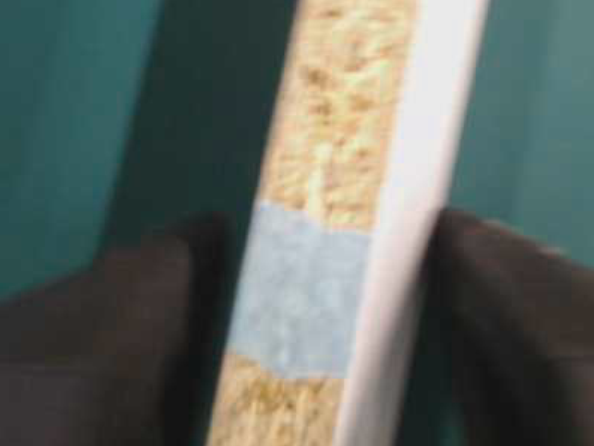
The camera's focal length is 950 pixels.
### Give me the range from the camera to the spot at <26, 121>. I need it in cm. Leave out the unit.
14.5

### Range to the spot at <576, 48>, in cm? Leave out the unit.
12.9

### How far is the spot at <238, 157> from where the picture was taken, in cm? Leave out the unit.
13.6

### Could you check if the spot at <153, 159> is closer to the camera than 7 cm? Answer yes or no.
no

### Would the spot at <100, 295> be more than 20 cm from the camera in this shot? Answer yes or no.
no

